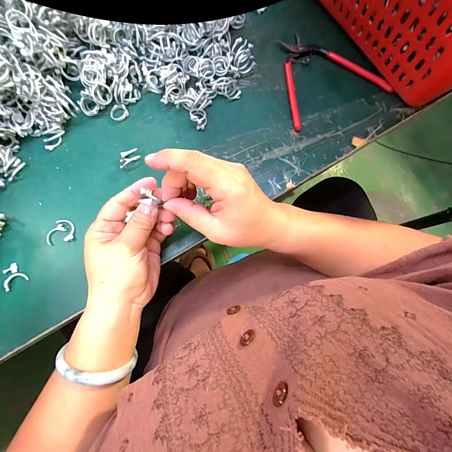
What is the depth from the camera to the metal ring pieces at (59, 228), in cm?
28.6
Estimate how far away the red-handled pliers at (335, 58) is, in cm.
34.6
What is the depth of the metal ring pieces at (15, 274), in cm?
27.2
